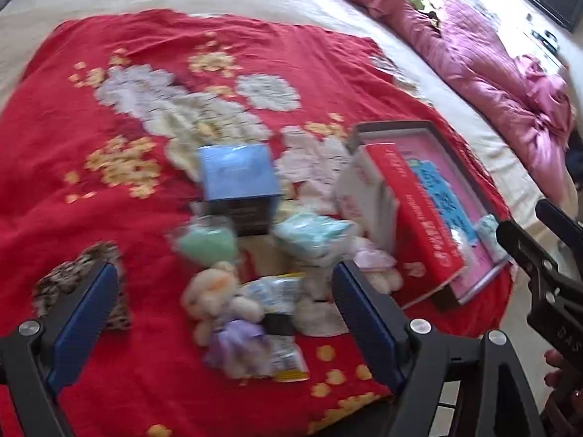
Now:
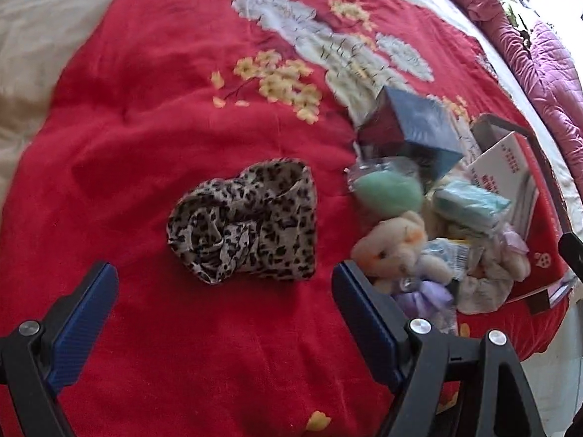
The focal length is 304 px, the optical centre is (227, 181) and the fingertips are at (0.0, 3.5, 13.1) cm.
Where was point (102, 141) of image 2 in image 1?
out of view
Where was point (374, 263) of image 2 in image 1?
[190, 309]
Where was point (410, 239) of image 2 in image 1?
[214, 287]
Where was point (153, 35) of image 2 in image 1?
[25, 148]
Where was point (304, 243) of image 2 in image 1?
[119, 302]
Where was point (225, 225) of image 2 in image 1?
[64, 296]
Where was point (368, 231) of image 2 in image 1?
[188, 282]
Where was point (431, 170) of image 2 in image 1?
[262, 212]
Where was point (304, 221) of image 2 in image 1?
[116, 286]
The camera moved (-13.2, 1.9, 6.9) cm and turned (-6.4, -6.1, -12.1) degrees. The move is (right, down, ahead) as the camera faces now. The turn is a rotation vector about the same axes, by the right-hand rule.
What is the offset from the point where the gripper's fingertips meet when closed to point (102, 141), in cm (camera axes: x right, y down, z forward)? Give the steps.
Same point in image 1: out of view, so can't triangulate
Depth ≈ 20.8 cm
Right of the camera ≈ -9.1 cm
Down from the camera ≈ -2.9 cm
From the fingertips = (right, down, depth) - fingertips = (-9.1, -2.9, 20.8) - (0.0, 3.5, 13.1) = (-9.1, -6.4, 7.7) cm
Would the fingertips close on that exact spot? no
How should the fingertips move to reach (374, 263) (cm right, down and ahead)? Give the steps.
Same point in image 1: (190, 309)
Lens distortion: too large to triangulate
Depth ≈ 19.7 cm
Right of the camera ≈ 10.7 cm
Down from the camera ≈ 6.0 cm
From the fingertips = (right, down, depth) - fingertips = (10.7, 6.0, 19.7) - (0.0, 3.5, 13.1) = (10.7, 2.5, 6.6) cm
Would the fingertips close on that exact spot? no
